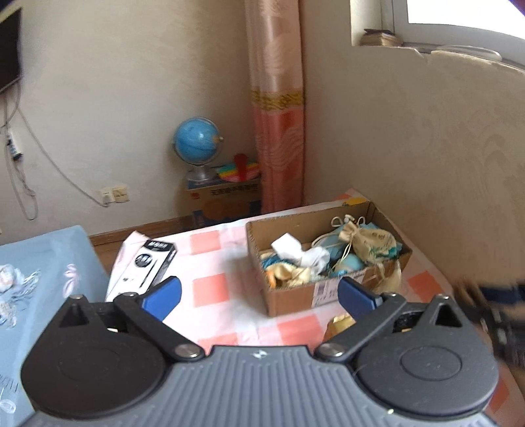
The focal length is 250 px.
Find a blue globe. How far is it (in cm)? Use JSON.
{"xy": [197, 138], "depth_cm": 94.6}
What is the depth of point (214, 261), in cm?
41.5
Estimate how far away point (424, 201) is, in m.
0.374
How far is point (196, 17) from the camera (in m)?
0.790
